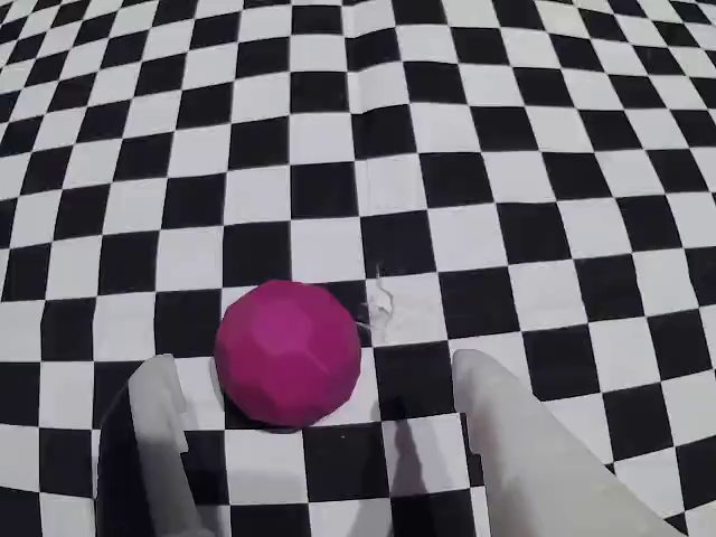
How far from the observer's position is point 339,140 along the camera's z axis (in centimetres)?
19.1

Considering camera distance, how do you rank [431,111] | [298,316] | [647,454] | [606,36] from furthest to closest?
[606,36] → [431,111] → [647,454] → [298,316]

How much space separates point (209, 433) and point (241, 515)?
0.023 meters

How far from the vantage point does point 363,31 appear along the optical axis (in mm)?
217

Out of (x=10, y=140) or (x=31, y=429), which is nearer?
(x=31, y=429)

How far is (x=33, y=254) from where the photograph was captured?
6.53 inches

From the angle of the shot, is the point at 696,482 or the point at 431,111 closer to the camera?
the point at 696,482

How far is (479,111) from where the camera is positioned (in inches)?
7.82

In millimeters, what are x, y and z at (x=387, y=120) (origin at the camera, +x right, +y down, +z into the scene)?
(-5, -46, 194)

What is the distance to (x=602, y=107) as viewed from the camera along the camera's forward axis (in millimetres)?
206

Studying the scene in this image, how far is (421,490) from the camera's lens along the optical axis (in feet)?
0.467

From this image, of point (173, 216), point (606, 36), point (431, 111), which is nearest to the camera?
point (173, 216)

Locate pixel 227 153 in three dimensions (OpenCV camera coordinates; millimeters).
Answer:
(-56, -35, 187)

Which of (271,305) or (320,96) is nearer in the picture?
(271,305)

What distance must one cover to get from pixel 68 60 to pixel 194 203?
109 mm

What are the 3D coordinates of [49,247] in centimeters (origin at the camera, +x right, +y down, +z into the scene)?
(-11.4, -0.5, 16.7)

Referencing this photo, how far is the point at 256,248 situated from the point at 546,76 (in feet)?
0.396

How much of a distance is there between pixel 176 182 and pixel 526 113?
11.8cm

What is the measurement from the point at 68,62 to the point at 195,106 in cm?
7.8

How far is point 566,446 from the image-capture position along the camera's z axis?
83mm

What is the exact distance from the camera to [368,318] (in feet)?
0.537

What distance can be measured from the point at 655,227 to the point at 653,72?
8.0 centimetres

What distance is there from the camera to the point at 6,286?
0.160 metres
